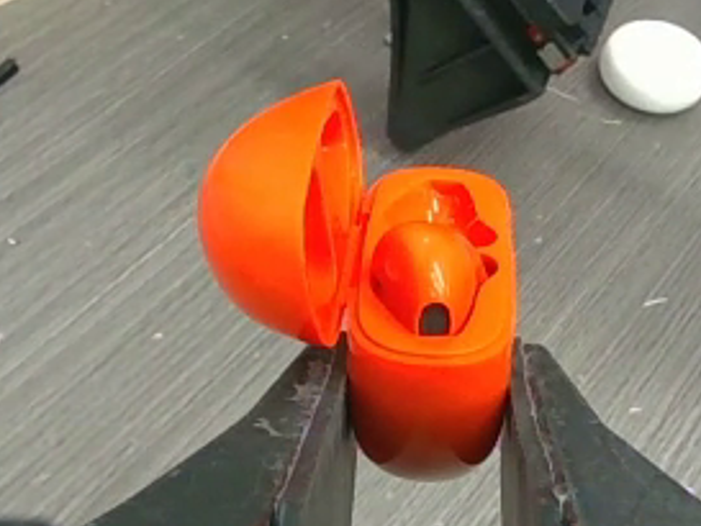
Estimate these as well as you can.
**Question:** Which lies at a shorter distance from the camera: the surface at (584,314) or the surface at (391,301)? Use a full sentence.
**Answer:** Out of the surface at (584,314) and the surface at (391,301), closest to the camera is the surface at (391,301).

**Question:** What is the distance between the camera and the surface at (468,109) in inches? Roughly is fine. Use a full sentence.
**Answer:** The surface at (468,109) has a depth from the camera of 15 in.

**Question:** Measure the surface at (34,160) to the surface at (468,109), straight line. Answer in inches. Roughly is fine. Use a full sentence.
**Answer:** As the crow flies, the surface at (34,160) to the surface at (468,109) is 7 in.

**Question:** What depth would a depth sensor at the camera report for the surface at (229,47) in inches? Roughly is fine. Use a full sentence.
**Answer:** From where the picture was taken, the surface at (229,47) is about 18 in away.

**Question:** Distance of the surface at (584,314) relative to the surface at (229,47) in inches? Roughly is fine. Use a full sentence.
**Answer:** The 3D distance between the surface at (229,47) and the surface at (584,314) comes to 8 in.

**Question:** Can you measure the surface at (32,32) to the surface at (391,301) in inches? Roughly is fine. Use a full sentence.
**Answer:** The real-world distance between the surface at (32,32) and the surface at (391,301) is approximately 15 in.

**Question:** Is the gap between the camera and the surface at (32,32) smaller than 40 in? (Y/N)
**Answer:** Y

